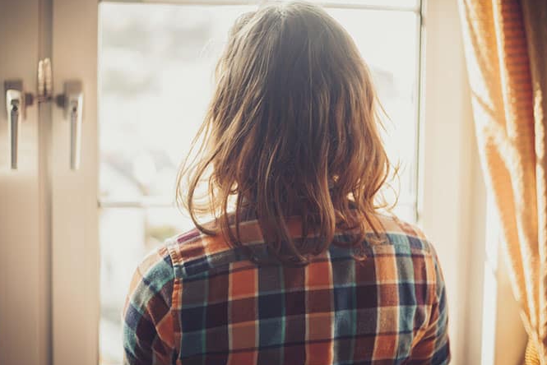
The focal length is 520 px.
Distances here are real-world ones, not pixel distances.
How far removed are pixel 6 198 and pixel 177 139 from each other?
38cm

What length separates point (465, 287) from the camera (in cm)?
125

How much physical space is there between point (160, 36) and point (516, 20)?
29.2 inches

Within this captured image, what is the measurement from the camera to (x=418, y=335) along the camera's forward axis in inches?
32.4

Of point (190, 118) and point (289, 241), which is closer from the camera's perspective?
point (289, 241)

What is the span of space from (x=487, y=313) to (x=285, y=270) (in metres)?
0.67

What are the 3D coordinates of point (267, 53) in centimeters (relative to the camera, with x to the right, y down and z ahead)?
(-1, -18, 70)

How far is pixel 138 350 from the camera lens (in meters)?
0.73

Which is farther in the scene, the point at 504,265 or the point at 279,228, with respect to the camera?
the point at 504,265

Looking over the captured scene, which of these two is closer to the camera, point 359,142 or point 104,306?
point 359,142

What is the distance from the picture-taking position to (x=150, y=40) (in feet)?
3.82

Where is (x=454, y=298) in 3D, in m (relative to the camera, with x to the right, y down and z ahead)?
(0.44, 0.28, 1.25)

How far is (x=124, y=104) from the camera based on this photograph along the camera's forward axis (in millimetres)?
1168

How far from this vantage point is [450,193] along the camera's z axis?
1.23 meters

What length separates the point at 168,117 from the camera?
119 centimetres

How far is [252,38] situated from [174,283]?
1.15 feet

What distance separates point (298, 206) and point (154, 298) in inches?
9.1

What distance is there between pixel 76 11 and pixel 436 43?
813 millimetres

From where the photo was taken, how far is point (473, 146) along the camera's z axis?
123 cm

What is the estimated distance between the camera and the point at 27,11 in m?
1.09

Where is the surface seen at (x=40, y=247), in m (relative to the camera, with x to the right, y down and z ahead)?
(-0.51, 0.14, 1.14)
